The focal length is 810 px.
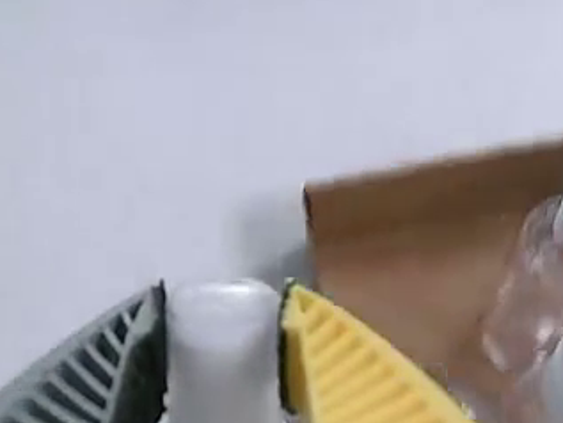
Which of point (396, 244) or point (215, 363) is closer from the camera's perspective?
point (215, 363)

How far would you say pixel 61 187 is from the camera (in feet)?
1.290

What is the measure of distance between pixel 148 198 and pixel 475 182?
155mm

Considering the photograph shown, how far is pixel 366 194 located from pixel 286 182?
0.053 meters

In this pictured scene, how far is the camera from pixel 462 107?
1.381 ft

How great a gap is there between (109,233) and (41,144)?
61mm

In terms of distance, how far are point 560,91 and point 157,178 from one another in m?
0.215

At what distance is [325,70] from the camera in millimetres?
426

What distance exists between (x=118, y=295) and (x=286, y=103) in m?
0.131

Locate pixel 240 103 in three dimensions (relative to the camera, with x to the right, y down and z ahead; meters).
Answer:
(-0.021, -0.056, 0.416)

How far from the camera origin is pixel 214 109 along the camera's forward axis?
41.4 centimetres

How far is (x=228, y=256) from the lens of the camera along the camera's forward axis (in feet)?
1.261

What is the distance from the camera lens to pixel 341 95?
1.381 ft

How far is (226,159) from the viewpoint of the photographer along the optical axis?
0.404 meters

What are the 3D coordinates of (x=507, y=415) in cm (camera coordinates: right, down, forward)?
(9.2, 8.3, 34.8)

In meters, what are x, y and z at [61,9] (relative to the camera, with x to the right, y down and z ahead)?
(-0.122, -0.112, 0.434)

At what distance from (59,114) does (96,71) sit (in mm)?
31

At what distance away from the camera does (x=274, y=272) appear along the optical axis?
1.253 ft

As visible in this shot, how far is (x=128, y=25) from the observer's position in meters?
0.431

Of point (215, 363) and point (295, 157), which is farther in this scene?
point (295, 157)
